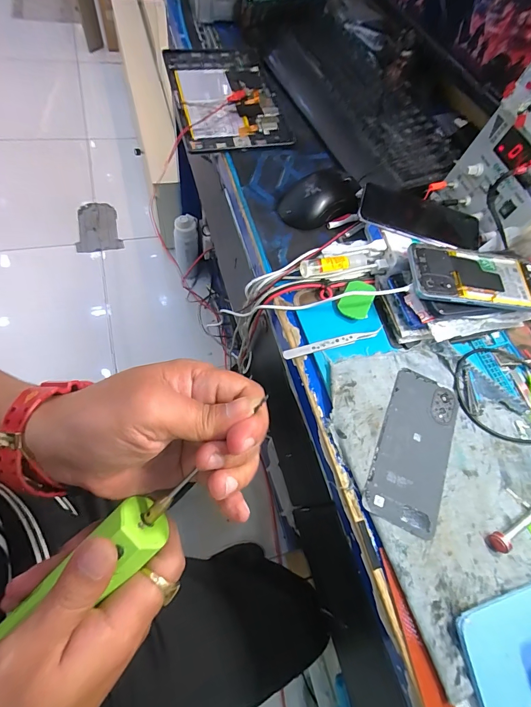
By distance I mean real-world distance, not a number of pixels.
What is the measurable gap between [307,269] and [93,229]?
51.34 inches

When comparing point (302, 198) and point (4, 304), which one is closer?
point (302, 198)

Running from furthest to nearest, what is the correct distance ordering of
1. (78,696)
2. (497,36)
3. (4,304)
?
(4,304)
(497,36)
(78,696)

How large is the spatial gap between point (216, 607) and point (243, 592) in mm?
41

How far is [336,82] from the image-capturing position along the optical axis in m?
0.591

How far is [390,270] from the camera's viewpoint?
17.23 inches

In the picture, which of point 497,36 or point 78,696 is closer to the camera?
point 78,696

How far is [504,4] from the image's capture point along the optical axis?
50.0 centimetres

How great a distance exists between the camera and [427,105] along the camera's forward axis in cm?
71.2

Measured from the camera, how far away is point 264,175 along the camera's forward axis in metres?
0.514

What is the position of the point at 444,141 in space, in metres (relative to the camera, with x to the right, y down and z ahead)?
(0.290, -0.344, 0.564)

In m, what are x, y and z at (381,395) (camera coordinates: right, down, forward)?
(0.126, 0.045, 0.380)

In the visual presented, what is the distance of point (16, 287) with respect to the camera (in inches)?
55.43

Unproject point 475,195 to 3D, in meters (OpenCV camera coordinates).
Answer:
(0.295, -0.222, 0.489)

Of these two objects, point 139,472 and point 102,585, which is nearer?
point 102,585

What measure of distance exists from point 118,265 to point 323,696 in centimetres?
146.9

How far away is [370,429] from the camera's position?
1.182 feet

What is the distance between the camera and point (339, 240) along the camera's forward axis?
0.465 metres

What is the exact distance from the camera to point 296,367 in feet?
1.311

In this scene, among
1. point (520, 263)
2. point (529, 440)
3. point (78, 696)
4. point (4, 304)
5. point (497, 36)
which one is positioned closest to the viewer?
point (78, 696)

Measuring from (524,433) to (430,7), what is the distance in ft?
2.425

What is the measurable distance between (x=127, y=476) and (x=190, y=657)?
0.408 meters

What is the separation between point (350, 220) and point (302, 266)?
4.89 inches
